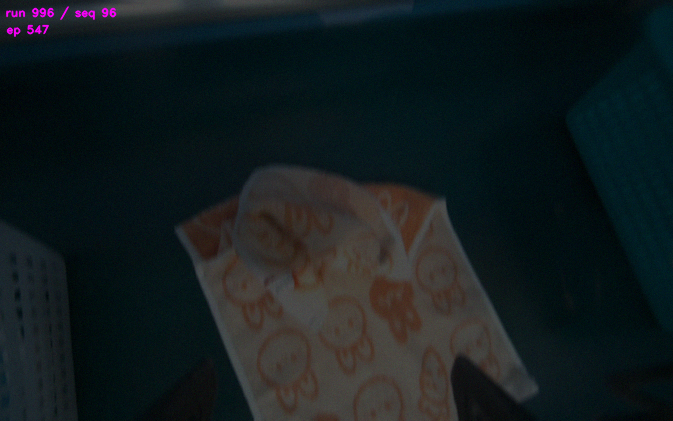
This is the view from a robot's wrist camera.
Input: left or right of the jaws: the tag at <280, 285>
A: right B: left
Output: B
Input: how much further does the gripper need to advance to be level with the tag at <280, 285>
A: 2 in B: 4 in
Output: B
